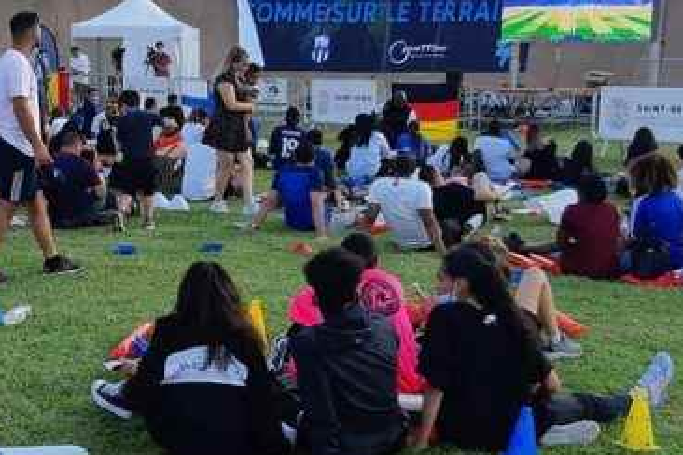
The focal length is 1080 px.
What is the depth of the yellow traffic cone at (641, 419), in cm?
496.1
